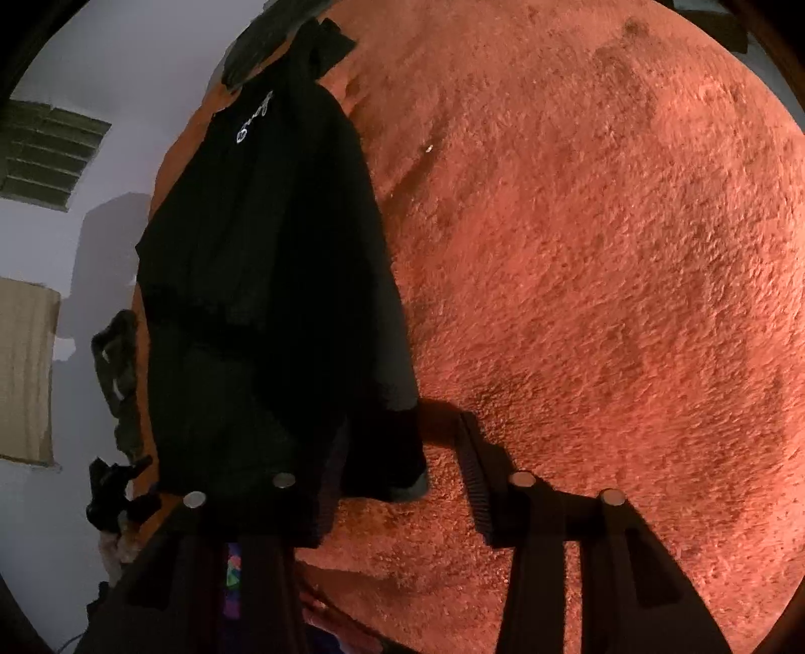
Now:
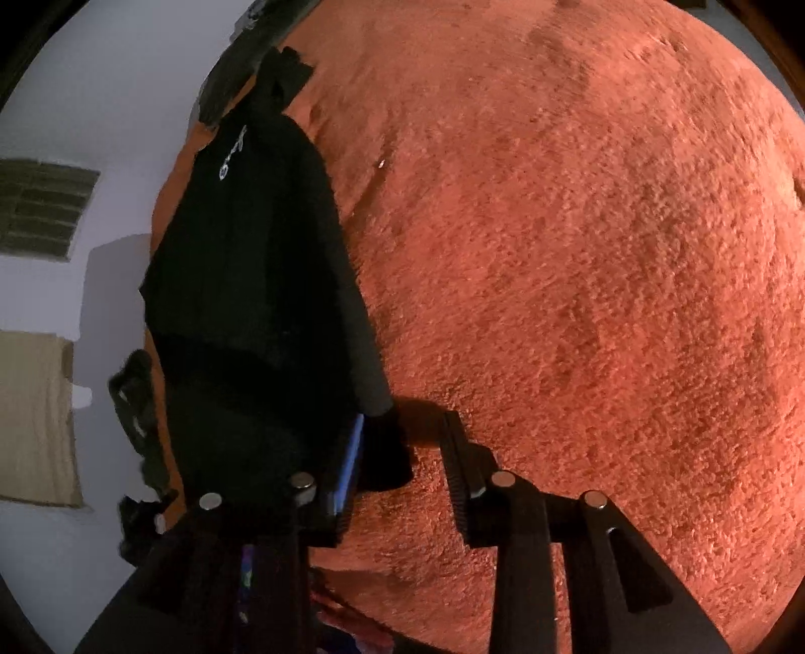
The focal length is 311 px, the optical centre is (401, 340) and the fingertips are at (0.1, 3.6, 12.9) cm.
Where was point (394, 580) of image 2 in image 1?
[390, 585]
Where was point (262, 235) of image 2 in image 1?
[283, 205]
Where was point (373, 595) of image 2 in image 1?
[363, 598]
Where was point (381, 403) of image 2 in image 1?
[405, 400]
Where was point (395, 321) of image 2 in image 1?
[433, 318]
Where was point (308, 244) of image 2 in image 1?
[339, 221]
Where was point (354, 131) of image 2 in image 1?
[399, 111]
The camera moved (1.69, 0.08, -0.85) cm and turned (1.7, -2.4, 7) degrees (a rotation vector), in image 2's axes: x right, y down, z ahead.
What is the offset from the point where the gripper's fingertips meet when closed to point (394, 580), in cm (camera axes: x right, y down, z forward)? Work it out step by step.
In image 1: (390, 585)
Lens distortion: too large to triangulate
Depth ≈ 11.4 cm
Right of the camera ≈ -0.3 cm
Down from the camera ≈ 11.3 cm
From the fingertips = (right, down, depth) - fingertips = (-0.3, 11.3, 11.4) - (0.1, 3.6, 12.9) = (-0.4, 7.7, -1.5) cm
Would the fingertips close on that exact spot? no
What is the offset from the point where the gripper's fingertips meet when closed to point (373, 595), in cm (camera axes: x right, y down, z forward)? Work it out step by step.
In image 1: (363, 598)
Lens distortion: too large to triangulate
Depth ≈ 12.2 cm
Right of the camera ≈ -1.5 cm
Down from the camera ≈ 13.5 cm
From the fingertips = (right, down, depth) - fingertips = (-1.5, 13.5, 12.2) - (0.1, 3.6, 12.9) = (-1.6, 9.9, -0.7) cm
Would the fingertips close on that exact spot? no
